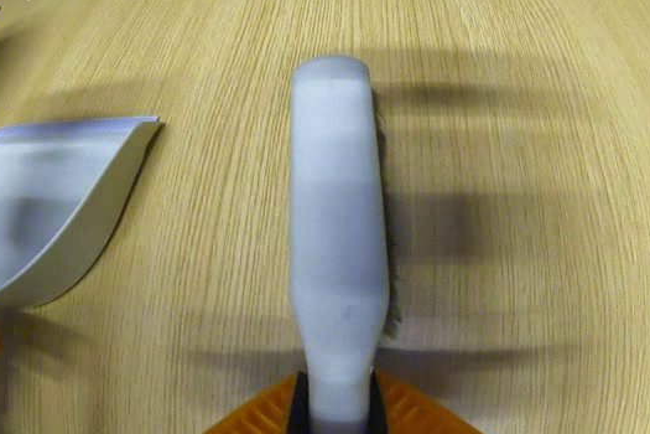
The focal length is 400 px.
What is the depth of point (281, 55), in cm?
22.2
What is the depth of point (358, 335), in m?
0.11
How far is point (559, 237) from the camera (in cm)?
16.3
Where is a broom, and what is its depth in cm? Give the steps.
Pixel: (338, 221)
Edge pixels: (299, 336), (380, 335)
Size in pixels = √((380 − 299)² + (336 − 335)²) = 81 px
Real size ≈ 2.5 cm
Distance = focal length × real size ÷ size in pixels = 400 × 2.5 ÷ 81 = 12.3 cm
